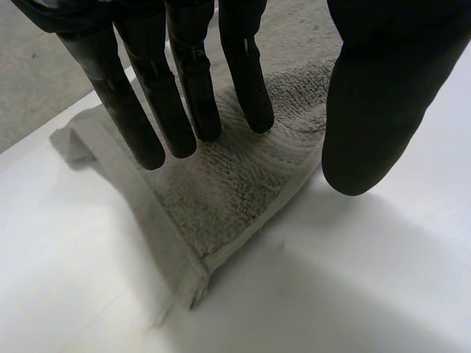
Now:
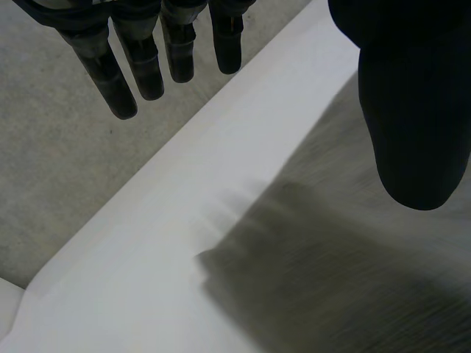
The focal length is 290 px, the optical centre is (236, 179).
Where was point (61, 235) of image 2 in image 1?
out of view
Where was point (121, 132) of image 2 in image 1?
[48, 60]
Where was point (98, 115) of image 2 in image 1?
[19, 31]
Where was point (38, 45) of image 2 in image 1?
out of view
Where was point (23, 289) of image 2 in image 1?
out of view
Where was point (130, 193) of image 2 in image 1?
[54, 126]
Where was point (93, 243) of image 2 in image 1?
out of view
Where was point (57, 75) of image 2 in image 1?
out of view
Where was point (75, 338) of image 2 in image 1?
out of view
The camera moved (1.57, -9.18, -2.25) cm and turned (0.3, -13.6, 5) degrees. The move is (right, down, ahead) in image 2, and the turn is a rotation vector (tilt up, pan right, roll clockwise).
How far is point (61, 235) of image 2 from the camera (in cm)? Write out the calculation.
Same point in image 1: out of view, so can't triangulate
Depth by eye ≈ 61.1 cm
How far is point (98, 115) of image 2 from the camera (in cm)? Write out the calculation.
Same point in image 1: (19, 31)
Lens distortion: small
With the camera's turn undone = (19, 31) rotated by (-0.3, 13.6, -5) degrees = (102, 66)
Shift in y = 66 - 115 = -49 px
Pixels from centre = 66 - 179 = -113 px
Depth = (focal length × move down - pixels from centre × move ahead) / shift = (290 × (-9.18) - (-113) × (-2.25)) / (-49) = (-2662.2 - 254.25) / (-49) = -2916.45 / (-49) = 59.5 cm
